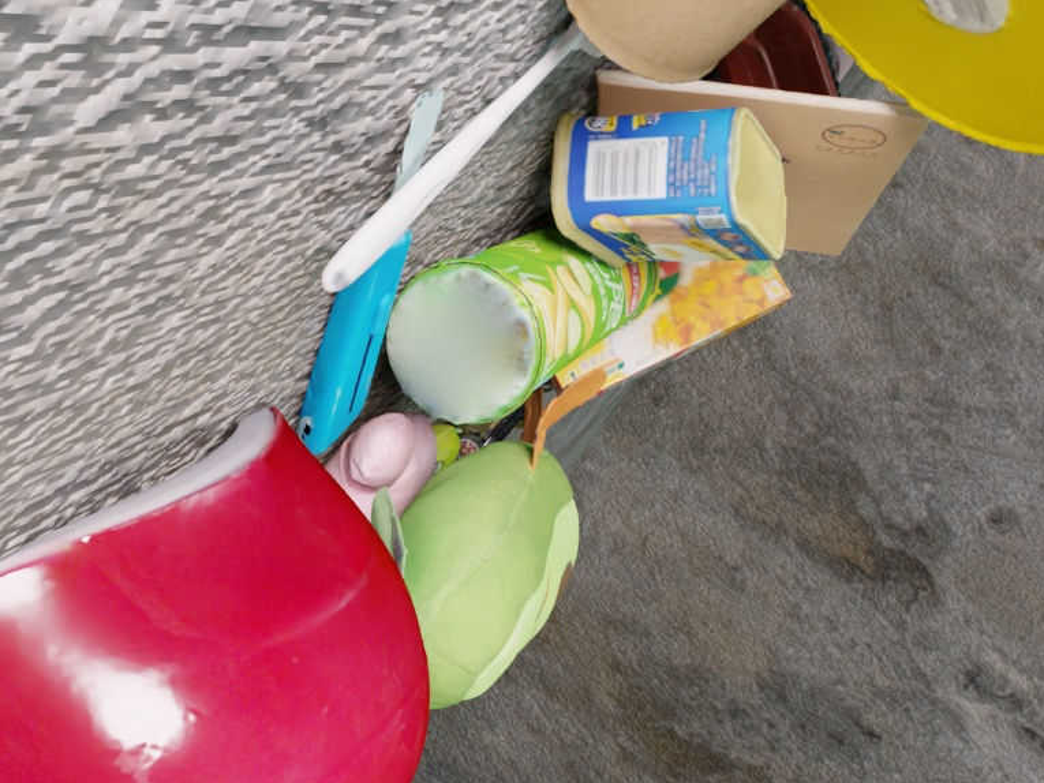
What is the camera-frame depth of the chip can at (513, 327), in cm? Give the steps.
Edge pixels: (444, 421), (651, 263)
Physical span across the line of sight ≈ 12.9 cm
Span in the image = √((651 − 444)² + (421 − 263)²) = 260 px
Focal length ≈ 1250 px
Distance from the camera = focal length × physical span / span in the image = 1250 × 12.9 / 260 = 62.0 cm
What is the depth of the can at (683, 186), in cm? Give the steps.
Edge pixels: (551, 189), (784, 183)
Physical span across the line of sight ≈ 10.7 cm
Span in the image = √((784 − 551)² + (189 − 183)²) = 233 px
Distance from the camera = focal length × physical span / span in the image = 1250 × 10.7 / 233 = 57.4 cm
